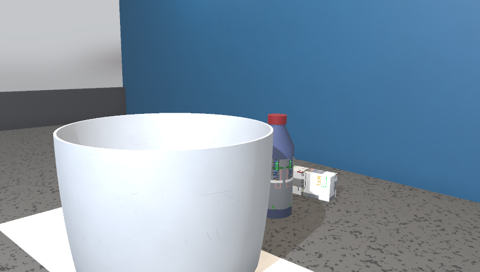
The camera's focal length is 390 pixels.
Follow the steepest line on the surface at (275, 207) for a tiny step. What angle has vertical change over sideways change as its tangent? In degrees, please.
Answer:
90 degrees
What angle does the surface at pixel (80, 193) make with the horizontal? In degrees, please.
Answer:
88 degrees
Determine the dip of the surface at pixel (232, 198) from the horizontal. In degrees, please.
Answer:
87 degrees
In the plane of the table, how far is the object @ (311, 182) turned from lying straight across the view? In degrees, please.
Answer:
36 degrees
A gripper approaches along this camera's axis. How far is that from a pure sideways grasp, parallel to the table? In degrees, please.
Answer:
11 degrees
